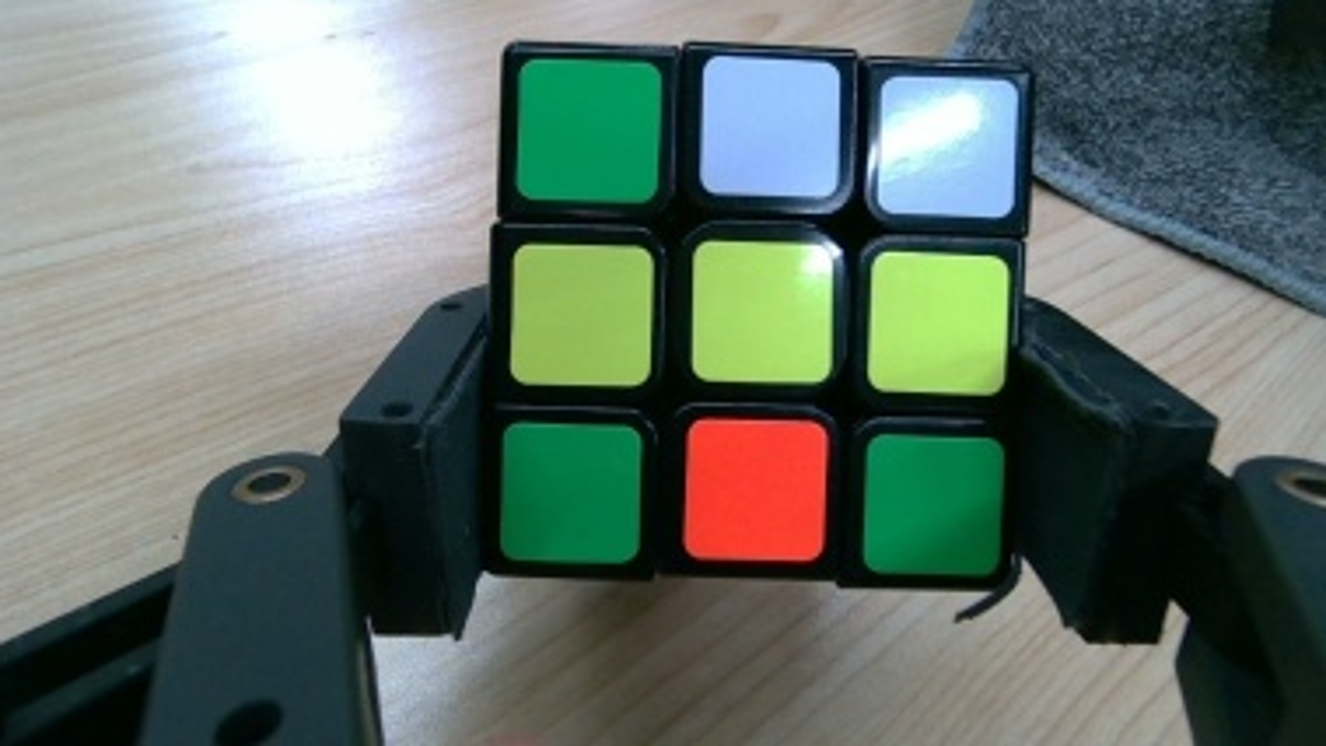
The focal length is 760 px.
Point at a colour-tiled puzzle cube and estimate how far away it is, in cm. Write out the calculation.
Position in the image: (764, 194)
Opposite edges: (493, 304), (1018, 325)
Size in the image = √((1018 − 493)² + (325 − 304)²) = 525 px
Real size ≈ 5.7 cm
Distance = focal length × real size / size in the image = 760 × 5.7 / 525 = 8.3 cm
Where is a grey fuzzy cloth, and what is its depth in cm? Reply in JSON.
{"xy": [1215, 141], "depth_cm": 21.4}
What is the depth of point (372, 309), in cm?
16.2
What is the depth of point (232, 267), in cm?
16.4
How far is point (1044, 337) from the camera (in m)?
0.09
